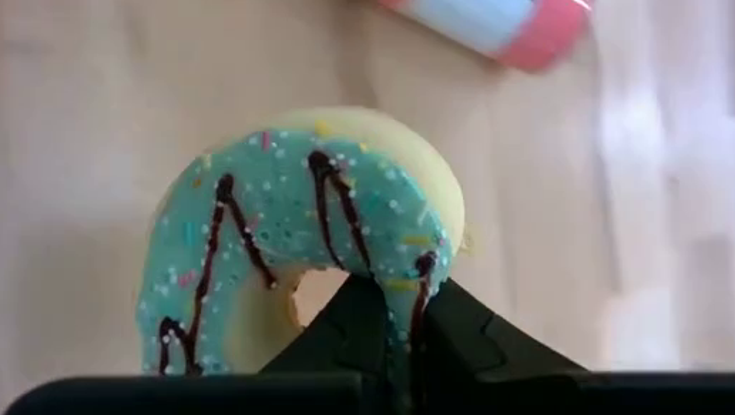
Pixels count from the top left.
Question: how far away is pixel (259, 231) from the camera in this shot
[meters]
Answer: 0.084 m.

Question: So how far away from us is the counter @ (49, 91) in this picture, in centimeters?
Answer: 13.4 cm.

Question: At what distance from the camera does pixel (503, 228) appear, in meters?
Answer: 0.186 m.

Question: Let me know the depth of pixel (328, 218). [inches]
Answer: 3.2 in.

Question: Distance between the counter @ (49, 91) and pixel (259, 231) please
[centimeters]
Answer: 9.7 cm.

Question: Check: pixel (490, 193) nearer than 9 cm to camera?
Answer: No.

